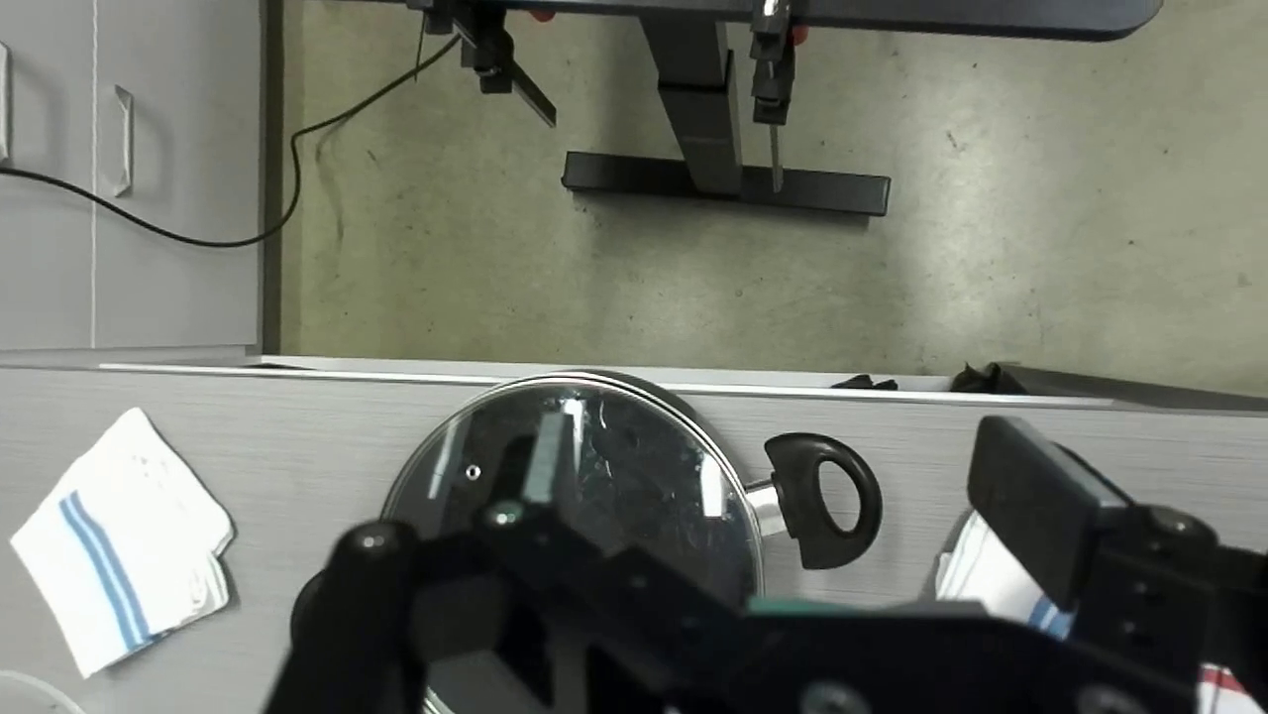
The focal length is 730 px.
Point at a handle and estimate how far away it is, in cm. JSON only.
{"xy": [829, 546], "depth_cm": 42.6}
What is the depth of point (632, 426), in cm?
47.1
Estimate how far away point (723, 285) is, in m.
1.49
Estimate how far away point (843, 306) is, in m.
1.46
